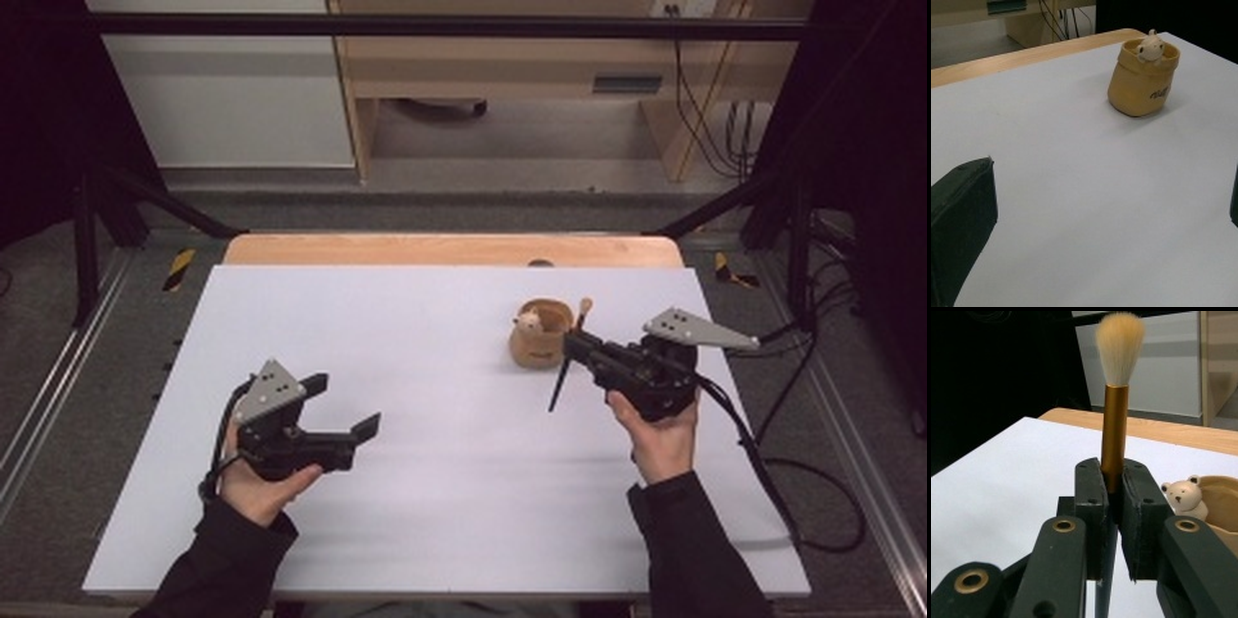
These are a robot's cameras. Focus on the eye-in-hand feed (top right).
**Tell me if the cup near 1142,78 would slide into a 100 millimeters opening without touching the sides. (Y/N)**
Y

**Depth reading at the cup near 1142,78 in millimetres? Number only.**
330

